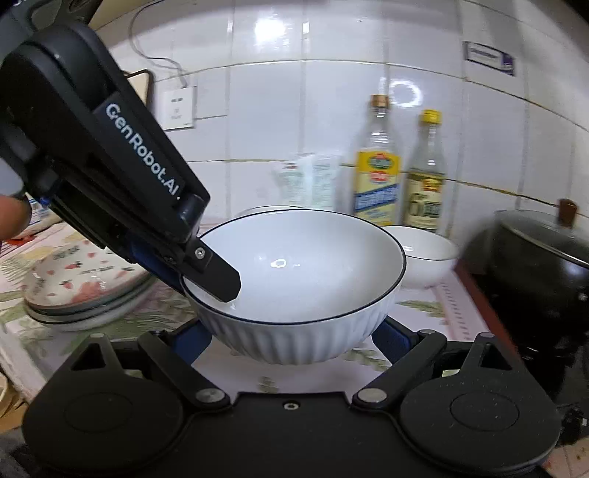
- depth to the surface at [440, 84]: 0.373m.
- depth order the surface at [362, 257] vs the surface at [206, 25] - farther: The surface at [206, 25].
- the surface at [131, 302] distance to camera: 0.232m.
- the surface at [241, 214] depth estimate: 0.569m.
- the surface at [206, 25] → the surface at [336, 107] length: 0.346m.
- the surface at [336, 107] distance from lens: 0.442m.
- sensor-to-surface at [328, 311] distance: 0.146m.
